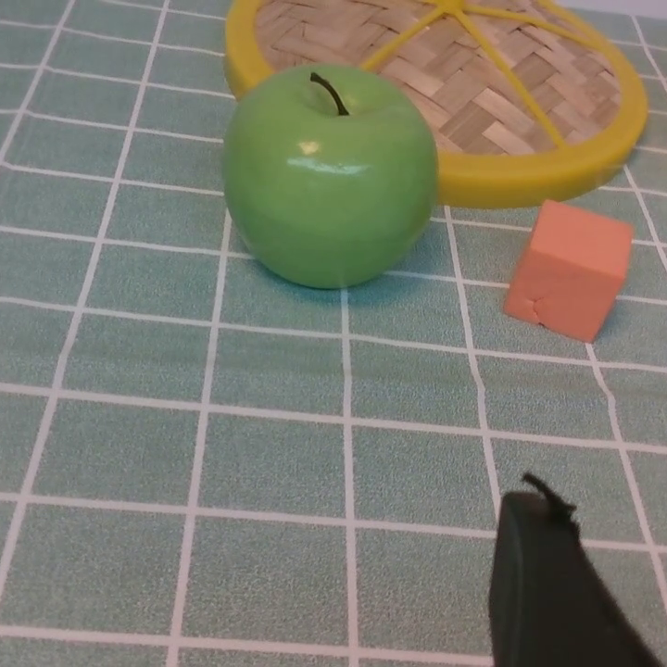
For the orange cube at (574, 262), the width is 0.038 meters.
